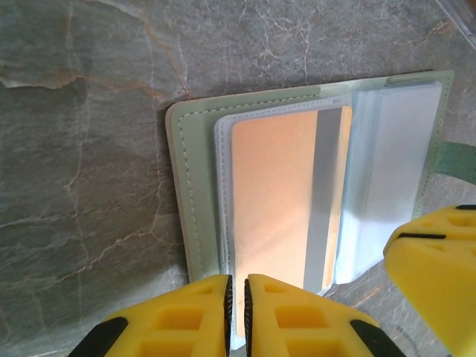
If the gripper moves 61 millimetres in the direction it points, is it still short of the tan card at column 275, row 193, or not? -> no
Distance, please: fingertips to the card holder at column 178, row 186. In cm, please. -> Around 3.8 centimetres, I'd say.
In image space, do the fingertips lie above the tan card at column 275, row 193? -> No.
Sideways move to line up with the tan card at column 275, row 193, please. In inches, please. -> 0.6 inches right, more or less.
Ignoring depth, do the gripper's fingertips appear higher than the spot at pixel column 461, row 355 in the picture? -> Yes.
